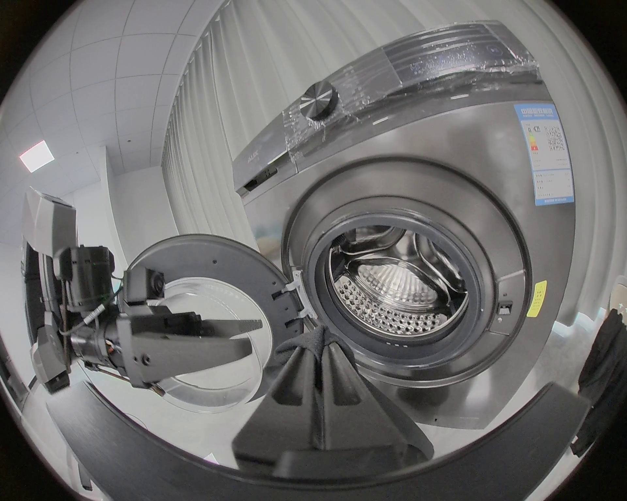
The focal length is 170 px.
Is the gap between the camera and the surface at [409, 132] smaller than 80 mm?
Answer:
no
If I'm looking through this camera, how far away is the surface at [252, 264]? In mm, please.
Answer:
329 mm from the camera.
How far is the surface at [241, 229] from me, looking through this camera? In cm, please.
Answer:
Somewhere near 123.7 cm.
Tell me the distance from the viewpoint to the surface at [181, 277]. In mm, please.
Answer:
Around 277 mm.
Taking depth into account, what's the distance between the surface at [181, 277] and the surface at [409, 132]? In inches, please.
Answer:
Straight line: 16.9 in.
